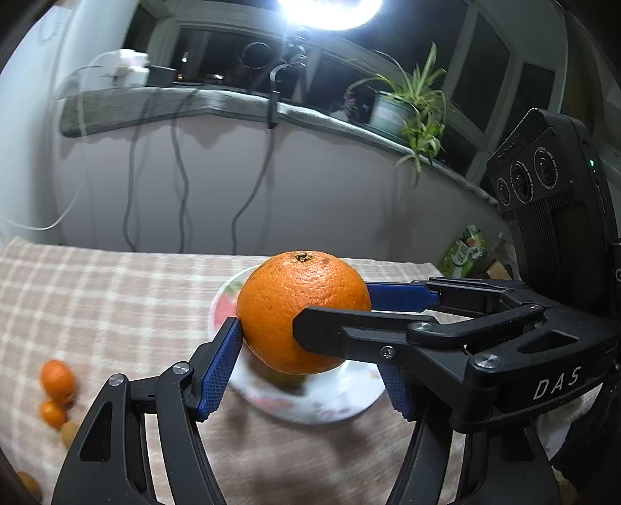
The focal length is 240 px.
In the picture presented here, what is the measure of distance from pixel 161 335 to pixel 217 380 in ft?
0.491

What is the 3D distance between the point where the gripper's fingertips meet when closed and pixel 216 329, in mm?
90

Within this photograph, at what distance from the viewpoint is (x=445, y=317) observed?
0.335m

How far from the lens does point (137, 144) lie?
0.995 ft

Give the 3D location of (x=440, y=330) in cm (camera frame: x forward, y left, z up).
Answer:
(5.9, -3.9, -2.1)

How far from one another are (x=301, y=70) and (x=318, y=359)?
0.502 m

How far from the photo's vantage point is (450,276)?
76.5 cm

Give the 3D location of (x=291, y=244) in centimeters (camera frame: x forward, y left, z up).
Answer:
(55.7, 3.4, 3.3)

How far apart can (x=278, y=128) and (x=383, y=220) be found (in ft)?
1.162

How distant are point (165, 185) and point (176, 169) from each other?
37mm

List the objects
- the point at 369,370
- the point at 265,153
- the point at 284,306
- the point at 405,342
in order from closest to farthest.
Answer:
the point at 405,342 < the point at 284,306 < the point at 369,370 < the point at 265,153

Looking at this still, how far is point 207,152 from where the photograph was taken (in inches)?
14.36

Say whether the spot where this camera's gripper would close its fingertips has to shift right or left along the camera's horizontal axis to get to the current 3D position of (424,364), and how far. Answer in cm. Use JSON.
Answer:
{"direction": "right", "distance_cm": 3.3}

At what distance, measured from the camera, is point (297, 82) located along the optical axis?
15.28 inches

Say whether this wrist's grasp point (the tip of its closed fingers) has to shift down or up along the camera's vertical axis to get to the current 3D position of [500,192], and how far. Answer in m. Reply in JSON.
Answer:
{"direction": "up", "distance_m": 0.075}

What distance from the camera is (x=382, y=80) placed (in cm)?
43.8

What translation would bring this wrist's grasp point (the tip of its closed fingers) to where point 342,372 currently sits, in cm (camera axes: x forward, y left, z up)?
(7.9, -3.6, -7.4)

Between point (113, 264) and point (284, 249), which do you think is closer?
point (113, 264)

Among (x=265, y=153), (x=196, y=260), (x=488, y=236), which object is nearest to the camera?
(x=196, y=260)

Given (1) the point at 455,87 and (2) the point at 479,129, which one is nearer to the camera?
(1) the point at 455,87

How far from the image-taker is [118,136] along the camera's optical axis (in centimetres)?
27.8

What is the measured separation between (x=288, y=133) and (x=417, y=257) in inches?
23.21

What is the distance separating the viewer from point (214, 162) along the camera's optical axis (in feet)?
1.251

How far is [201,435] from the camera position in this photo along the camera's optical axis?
0.431ft

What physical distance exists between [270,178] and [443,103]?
0.460 m

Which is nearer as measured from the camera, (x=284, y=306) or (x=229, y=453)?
(x=284, y=306)

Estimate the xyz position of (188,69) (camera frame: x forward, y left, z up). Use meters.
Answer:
(0.747, 0.544, 0.877)
